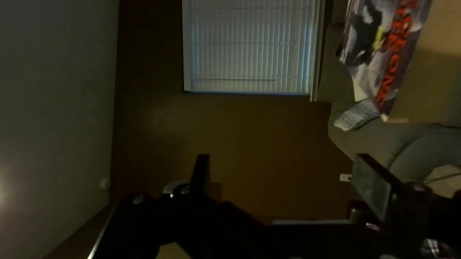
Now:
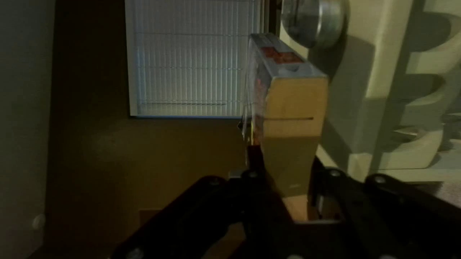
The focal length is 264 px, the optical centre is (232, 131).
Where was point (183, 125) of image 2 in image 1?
[233, 100]
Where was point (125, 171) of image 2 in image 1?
[179, 143]
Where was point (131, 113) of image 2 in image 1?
[184, 89]
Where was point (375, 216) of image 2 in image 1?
on the gripper
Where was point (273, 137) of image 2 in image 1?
moved
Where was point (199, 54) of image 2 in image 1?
[251, 29]
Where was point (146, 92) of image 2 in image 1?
[199, 68]
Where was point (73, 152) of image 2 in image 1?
[134, 123]
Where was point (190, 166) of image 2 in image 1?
[238, 141]
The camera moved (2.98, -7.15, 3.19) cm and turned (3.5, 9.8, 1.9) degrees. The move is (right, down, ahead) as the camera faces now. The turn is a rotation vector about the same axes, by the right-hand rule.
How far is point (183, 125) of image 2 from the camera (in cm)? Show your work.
Same point in image 1: (233, 100)
Lens distortion: small
Corrected for the turn = (233, 100) rotated by (-3.5, -9.8, -1.9) degrees = (187, 117)
Disparity in y = 117 - 125 = -8 px, too small to triangulate
Depth: about 245.2 cm
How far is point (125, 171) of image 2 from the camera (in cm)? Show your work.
Same point in image 1: (179, 143)
Lens distortion: small
Corrected for the turn = (179, 143) rotated by (-3.5, -9.8, -1.9) degrees = (130, 163)
Disparity in y = 163 - 171 = -8 px, too small to triangulate
Depth: about 246.0 cm
